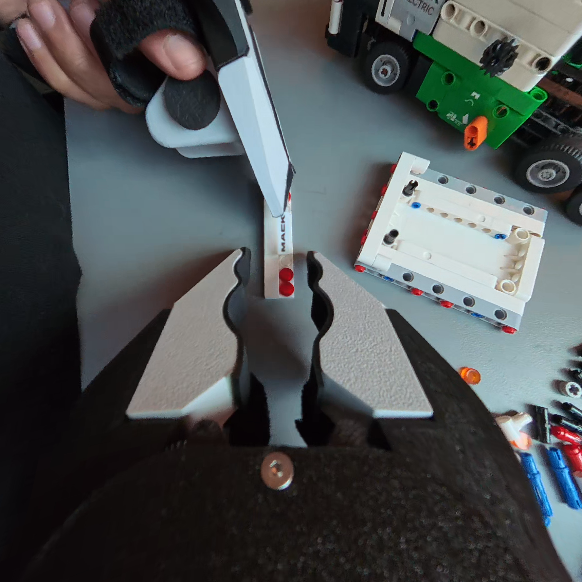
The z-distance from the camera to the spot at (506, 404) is 0.14 metres.
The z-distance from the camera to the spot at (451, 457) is 0.06 metres.
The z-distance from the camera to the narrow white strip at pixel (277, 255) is 0.15 metres.
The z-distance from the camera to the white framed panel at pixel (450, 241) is 0.16 metres.
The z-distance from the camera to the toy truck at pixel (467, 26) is 0.13 metres.
